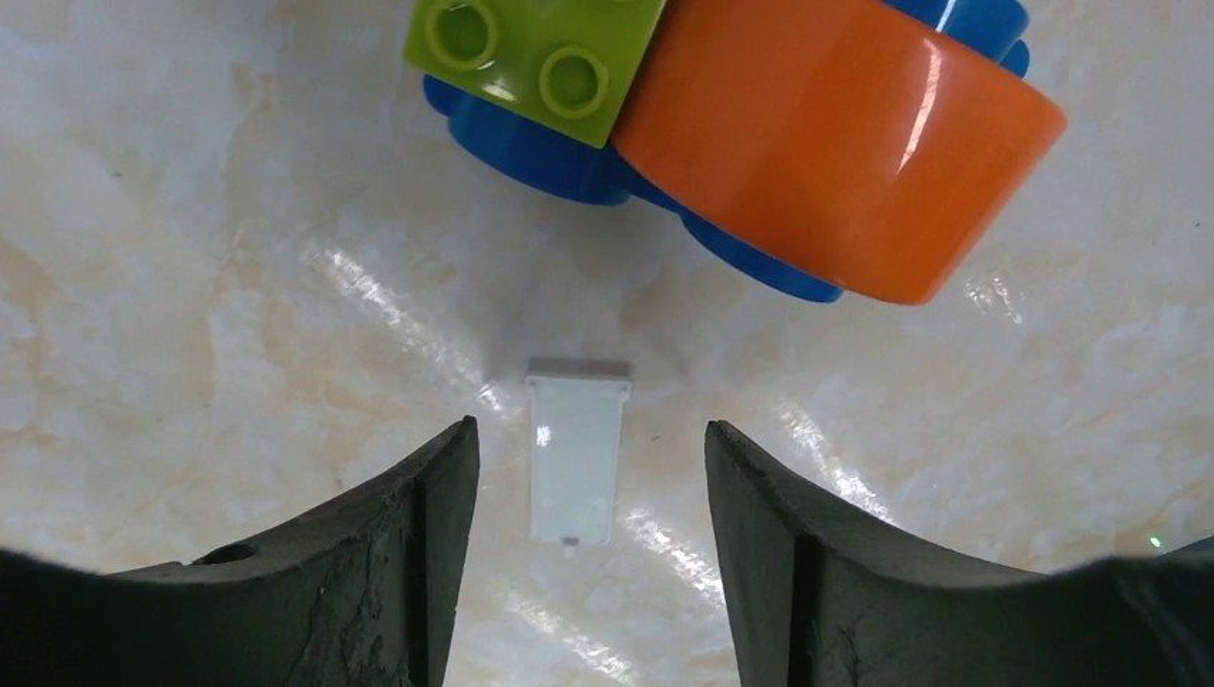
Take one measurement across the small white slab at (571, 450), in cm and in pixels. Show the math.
Actual size ≈ 2.4 cm
Endpoints: (532, 450), (618, 452)
Apparent size = √((618 − 532)² + (452 − 450)²) = 86 px
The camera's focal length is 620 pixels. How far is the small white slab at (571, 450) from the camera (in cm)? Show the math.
Distance = focal length × actual size ÷ apparent size = 620 × 2.4 ÷ 86 = 17.3 cm
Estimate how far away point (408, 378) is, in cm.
16.0
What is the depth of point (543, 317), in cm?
15.1
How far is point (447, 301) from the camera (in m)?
0.148
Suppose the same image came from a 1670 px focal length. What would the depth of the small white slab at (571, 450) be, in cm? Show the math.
Distance = focal length × actual size ÷ apparent size = 1670 × 2.4 ÷ 86 = 46.6 cm
